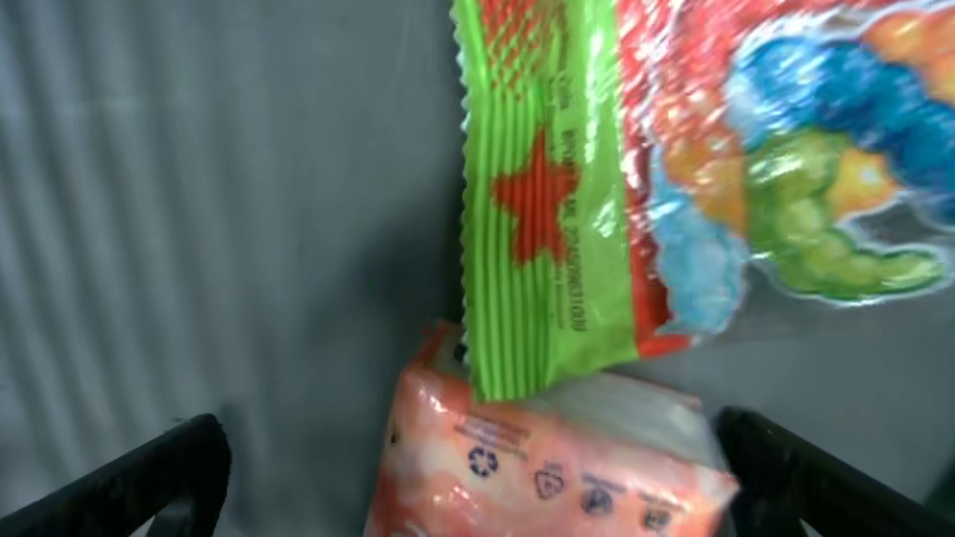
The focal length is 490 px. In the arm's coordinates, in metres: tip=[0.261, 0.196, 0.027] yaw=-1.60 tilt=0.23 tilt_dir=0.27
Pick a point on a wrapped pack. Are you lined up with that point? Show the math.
Wrapped pack: pixel (552, 463)
Spot straight below the gripper: (474, 441)
Error right in the picture ≈ 0.014 m
Error up in the picture ≈ 0.010 m (as if seen from straight overhead; perspective puts the point's pixel below the landing spot)
Picture right, in the arm's axes = (cos(yaw), sin(yaw)) = (cos(-1.60), sin(-1.60)) = (-0.029, -1.000)
Picture up, in the arm's axes = (-sin(yaw), cos(yaw)) = (1.000, -0.029)
Move = error right · picture right + error up · picture up = 0.014 · (-0.029, -1.000) + 0.010 · (1.000, -0.029) = (0.010, -0.014) m
Goal = tip + move = (0.261, 0.196) + (0.010, -0.014) = (0.271, 0.182) m
Length of the move = √(0.010² + (-0.014)²) = 0.017 m
Lined up (within 0.02 m)? 0.017 < 0.02, so yes
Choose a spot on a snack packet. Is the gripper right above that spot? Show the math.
Snack packet: pixel (539, 194)
Spot straight below the gripper: (474, 441)
Error right in the picture ≈ 0.011 m
Error up in the picture ≈ 0.049 m
Picture right, in the arm's axes = (cos(yaw), sin(yaw)) = (cos(-1.60), sin(-1.60)) = (-0.029, -1.000)
Picture up, in the arm's axes = (-sin(yaw), cos(yaw)) = (1.000, -0.029)
Move = error right · picture right + error up · picture up = 0.011 · (-0.029, -1.000) + 0.049 · (1.000, -0.029) = (0.049, -0.012) m
Goal = tip + move = (0.261, 0.196) + (0.049, -0.012) = (0.310, 0.184) m
Length of the move = √(0.049² + (-0.012)²) = 0.050 m
Lined up (within 0.02 m)? 0.050 ≥ 0.02, so no
